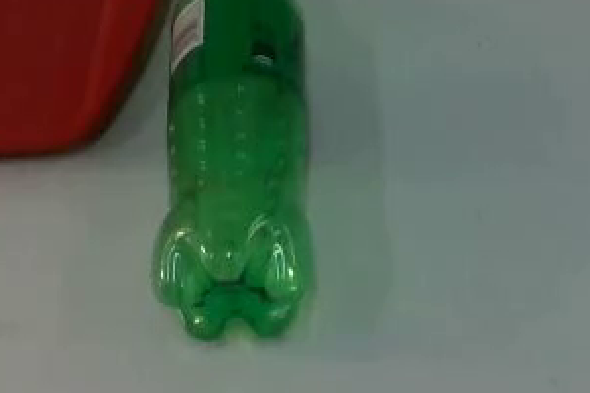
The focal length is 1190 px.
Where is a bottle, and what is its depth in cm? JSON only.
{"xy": [233, 244], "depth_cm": 45.0}
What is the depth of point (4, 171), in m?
0.55
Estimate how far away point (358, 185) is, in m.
0.53
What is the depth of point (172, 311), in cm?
49.1
